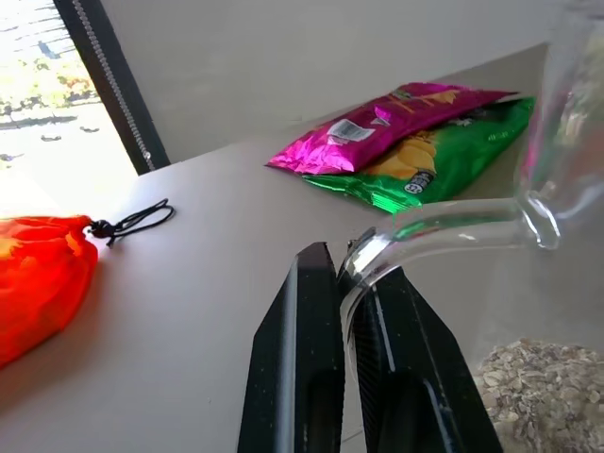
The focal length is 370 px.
From the camera's point of view, which is nearer: the point at (143, 156) or the point at (525, 115)? Reply in plain English.
The point at (525, 115) is closer to the camera.
Based on this photo, what's the distance between the point at (143, 156) and the point at (179, 341), in inches? Reply in plain English.
Looks like 17.5 inches.
depth from camera for the point at (92, 285)
Give it in inches. Reply in plain English.
The depth is 11.4 inches.
What is the depth value of the point at (469, 190), in inches? Reply in plain English.
The camera is 11.4 inches from the point at (469, 190).
What's farther from the viewpoint: the point at (179, 341) or the point at (340, 152)? Reply in plain English.
It's the point at (340, 152).
